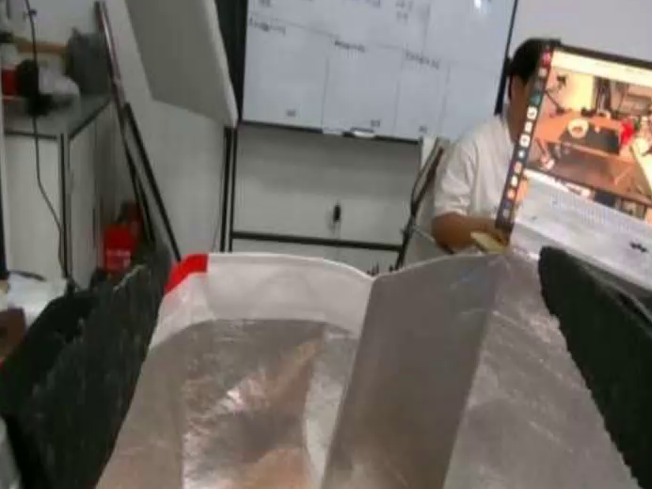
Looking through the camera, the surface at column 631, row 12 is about 3.10 meters away.
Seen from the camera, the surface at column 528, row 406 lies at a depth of 0.27 meters.
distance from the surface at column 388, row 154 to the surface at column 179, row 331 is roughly 2.90 meters
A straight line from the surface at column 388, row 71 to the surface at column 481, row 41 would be 0.61 meters long.
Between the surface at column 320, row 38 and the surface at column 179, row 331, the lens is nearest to the surface at column 179, row 331.
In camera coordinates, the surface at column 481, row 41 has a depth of 2.85 meters.
